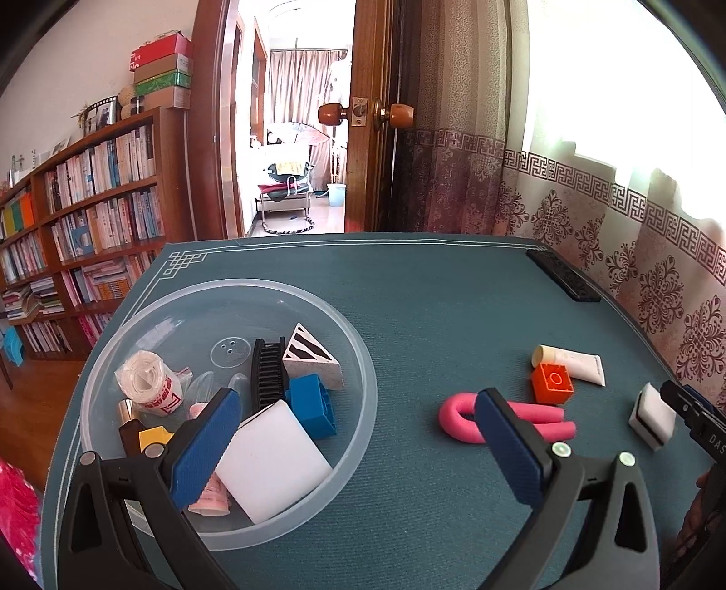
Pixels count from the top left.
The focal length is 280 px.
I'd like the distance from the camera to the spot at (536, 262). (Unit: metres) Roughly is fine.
0.43 metres
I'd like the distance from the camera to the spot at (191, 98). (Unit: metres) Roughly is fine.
0.71 metres
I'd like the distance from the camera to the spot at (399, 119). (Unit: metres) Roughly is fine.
0.42 metres
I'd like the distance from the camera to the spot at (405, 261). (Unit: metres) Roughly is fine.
0.39 metres
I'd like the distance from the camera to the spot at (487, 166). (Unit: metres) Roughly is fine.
0.52 metres
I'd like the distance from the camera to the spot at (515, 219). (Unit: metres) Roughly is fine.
0.51 metres
